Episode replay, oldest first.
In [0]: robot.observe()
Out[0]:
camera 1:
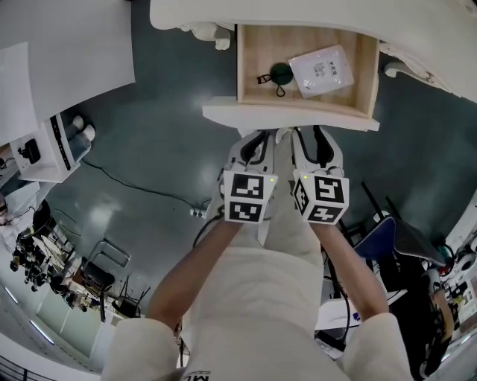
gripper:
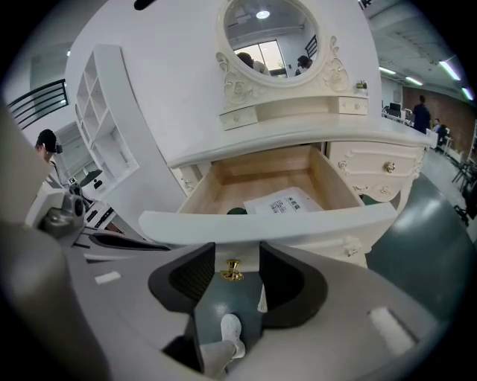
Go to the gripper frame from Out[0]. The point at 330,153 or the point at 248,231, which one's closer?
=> the point at 248,231
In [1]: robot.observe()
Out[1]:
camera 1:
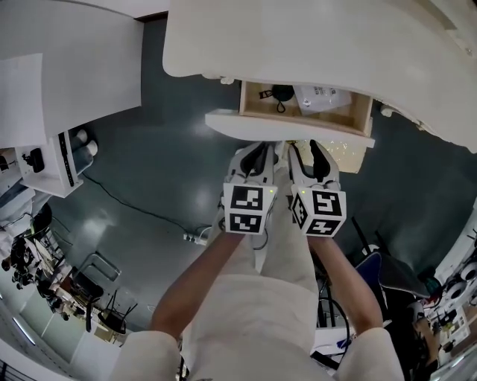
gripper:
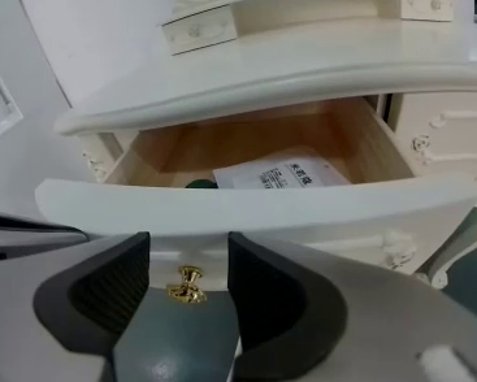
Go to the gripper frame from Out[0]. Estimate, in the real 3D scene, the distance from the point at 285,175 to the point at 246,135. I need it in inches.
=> 6.5 inches
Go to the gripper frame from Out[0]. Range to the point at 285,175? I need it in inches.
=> 12.9 inches
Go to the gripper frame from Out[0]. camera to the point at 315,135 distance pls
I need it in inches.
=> 8.2 inches
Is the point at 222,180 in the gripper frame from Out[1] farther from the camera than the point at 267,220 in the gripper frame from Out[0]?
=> yep
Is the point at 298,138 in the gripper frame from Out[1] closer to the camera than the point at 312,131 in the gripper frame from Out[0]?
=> nope
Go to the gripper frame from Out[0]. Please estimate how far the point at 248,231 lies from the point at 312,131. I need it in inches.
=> 9.8 inches
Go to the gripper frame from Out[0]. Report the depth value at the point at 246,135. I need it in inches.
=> 11.5 inches
